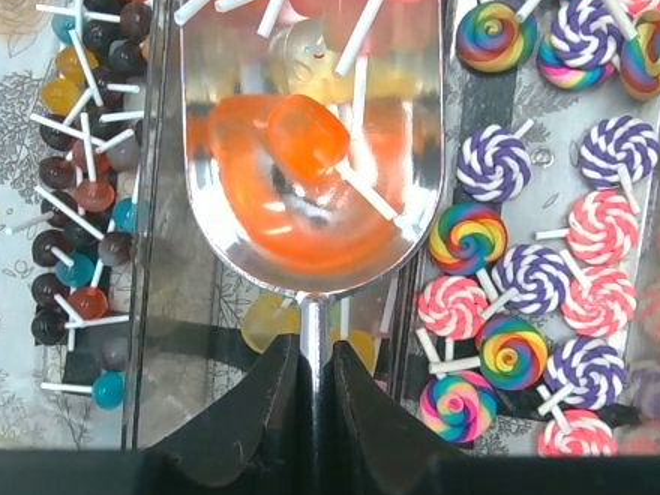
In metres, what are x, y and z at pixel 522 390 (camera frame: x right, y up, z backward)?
(0.069, -0.052, -0.211)

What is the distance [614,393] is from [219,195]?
0.520 ft

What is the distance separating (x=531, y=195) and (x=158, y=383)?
14.8 centimetres

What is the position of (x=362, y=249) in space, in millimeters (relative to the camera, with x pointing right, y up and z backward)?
(7, -1, -129)

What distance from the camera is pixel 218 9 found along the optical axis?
13.2 cm

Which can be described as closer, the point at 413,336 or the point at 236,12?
the point at 236,12

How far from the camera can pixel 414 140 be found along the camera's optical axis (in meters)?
0.130

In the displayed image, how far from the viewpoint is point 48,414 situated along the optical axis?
0.250m

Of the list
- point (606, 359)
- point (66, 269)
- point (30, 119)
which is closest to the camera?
point (606, 359)

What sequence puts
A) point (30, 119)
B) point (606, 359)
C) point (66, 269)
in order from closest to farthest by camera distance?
point (606, 359) < point (66, 269) < point (30, 119)

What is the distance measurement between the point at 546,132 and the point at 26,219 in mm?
214

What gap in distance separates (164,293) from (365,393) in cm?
12.4

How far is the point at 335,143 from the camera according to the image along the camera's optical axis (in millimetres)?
129

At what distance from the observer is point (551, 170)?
211 millimetres

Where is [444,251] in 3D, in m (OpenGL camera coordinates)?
(0.041, -0.002, -0.210)

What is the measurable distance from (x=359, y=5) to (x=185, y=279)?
0.425 feet

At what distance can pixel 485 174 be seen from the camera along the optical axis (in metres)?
0.211

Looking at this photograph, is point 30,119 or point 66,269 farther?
point 30,119

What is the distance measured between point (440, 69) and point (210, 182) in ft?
0.184

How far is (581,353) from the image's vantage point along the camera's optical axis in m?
0.207

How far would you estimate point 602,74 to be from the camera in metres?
0.202

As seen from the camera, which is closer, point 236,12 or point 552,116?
point 236,12

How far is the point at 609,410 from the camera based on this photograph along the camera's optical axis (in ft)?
0.680
